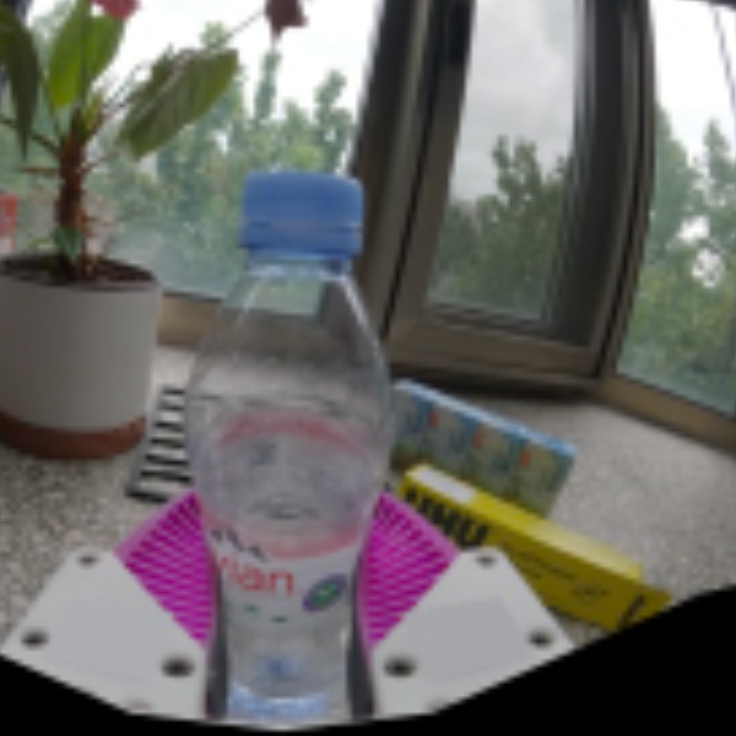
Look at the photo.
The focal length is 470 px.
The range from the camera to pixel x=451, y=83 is 63.4 cm.
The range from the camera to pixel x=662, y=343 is 93.5 cm.
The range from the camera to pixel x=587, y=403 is 98.0 cm.
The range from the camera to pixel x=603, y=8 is 75.7 cm.
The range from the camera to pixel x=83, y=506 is 29.1 cm.
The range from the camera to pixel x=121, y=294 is 32.3 cm.
